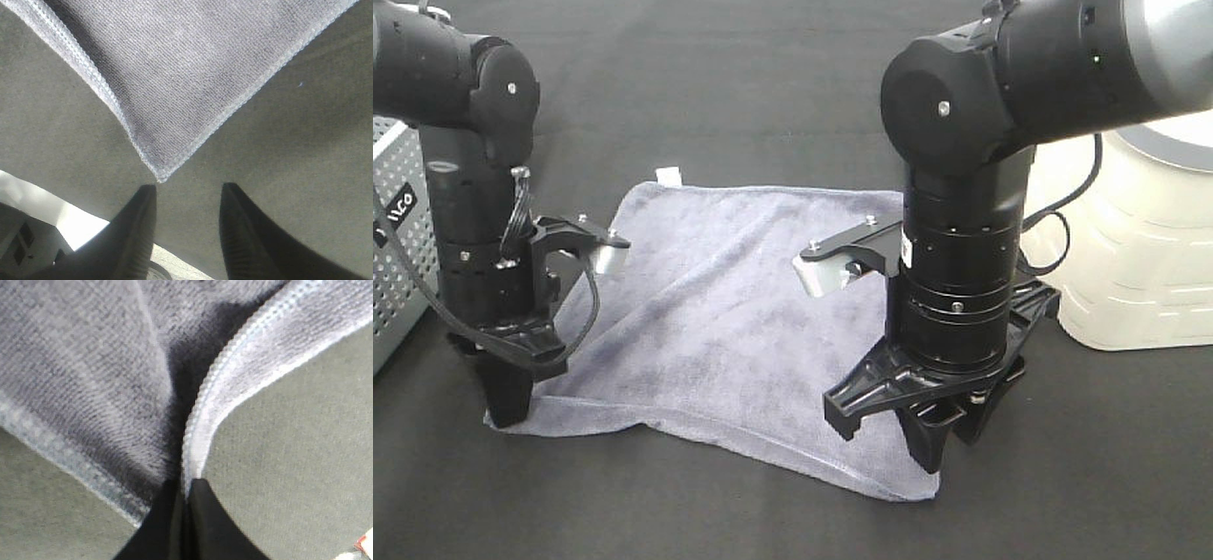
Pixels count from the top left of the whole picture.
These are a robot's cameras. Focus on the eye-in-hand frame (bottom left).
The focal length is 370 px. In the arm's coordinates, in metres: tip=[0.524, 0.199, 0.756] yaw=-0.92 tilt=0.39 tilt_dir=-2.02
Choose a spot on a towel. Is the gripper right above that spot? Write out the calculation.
Towel: at (77, 357)
Spot straight below the gripper: (174, 476)
Offset right in the picture ≈ -0.027 m
Offset up in the picture ≈ 0.044 m
Picture right, in the arm's axes = (cos(yaw), sin(yaw)) = (cos(-0.92), sin(-0.92)) = (0.606, -0.796)
Picture up, in the arm's axes = (-sin(yaw), cos(yaw)) = (0.796, 0.606)
Move = offset right × picture right + offset up × picture up = -0.027 × (0.606, -0.796) + 0.044 × (0.796, 0.606) = (0.019, 0.048) m
New position = tip + move = (0.524, 0.199) + (0.019, 0.048) = (0.543, 0.247) m
Distance to move = √(0.019² + 0.048²) = 0.052 m
Lined up (within 0.02 m)? 0.052 ≥ 0.02, so no
